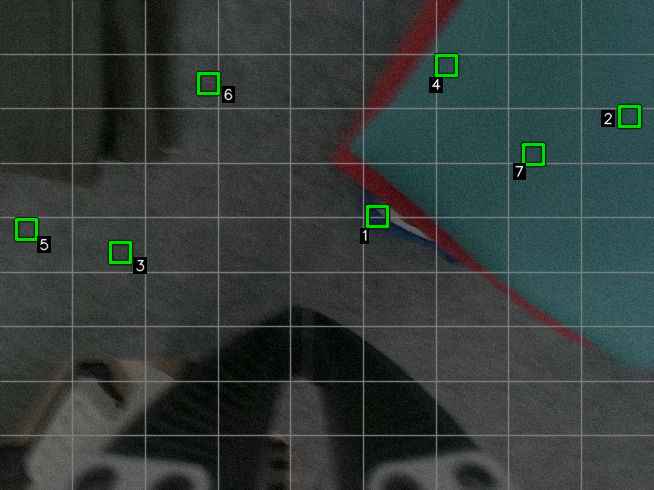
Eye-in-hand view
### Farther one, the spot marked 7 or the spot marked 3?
The spot marked 3

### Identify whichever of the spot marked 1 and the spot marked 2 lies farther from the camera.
The spot marked 1

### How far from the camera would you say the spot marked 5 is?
~0.218 meters

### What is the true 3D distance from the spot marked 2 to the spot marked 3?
~0.222 meters

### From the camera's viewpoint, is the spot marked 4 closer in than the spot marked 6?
Yes

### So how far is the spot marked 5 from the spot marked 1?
~0.166 meters

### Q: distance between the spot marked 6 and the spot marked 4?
~0.109 meters

